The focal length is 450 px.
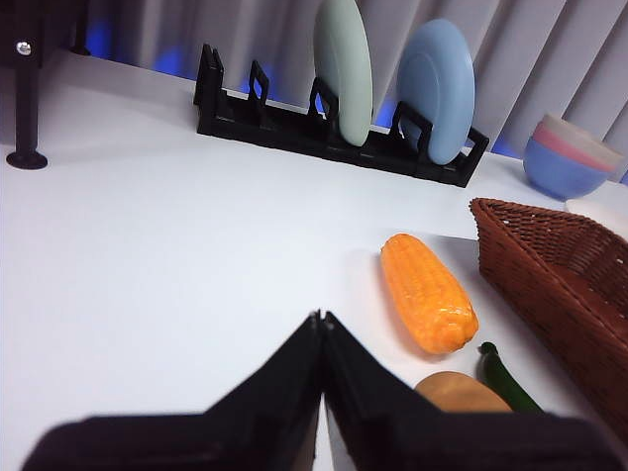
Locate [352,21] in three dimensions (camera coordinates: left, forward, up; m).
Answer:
(-0.043, 0.504, 0.239)

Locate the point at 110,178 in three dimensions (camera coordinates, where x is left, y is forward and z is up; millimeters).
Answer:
(172, 386, 48)

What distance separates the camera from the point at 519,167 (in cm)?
90.7

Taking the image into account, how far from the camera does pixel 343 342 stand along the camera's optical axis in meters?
0.107

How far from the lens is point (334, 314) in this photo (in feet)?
1.074

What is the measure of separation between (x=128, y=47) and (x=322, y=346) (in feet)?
2.299

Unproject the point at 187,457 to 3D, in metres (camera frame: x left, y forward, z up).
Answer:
(0.014, 0.052, -0.025)

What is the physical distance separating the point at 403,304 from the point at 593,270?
0.913 ft

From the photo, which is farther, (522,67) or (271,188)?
(522,67)

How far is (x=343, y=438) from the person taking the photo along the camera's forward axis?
90 millimetres

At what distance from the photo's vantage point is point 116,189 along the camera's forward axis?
14.76 inches

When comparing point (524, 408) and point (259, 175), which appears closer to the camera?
point (524, 408)

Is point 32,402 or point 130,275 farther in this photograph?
point 130,275

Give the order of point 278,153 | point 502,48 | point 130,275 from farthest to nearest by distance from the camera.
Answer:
point 502,48, point 278,153, point 130,275

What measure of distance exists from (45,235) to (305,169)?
0.305 m

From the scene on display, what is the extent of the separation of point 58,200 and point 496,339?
0.356 m

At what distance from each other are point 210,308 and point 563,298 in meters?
0.255

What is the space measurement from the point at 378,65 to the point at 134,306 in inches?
25.80

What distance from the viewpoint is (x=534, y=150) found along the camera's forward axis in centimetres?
78.6

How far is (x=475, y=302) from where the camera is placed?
0.402 metres

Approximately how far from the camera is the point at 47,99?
1.580 ft

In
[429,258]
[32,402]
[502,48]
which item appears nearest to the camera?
[32,402]

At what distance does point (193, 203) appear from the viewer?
39.5 centimetres
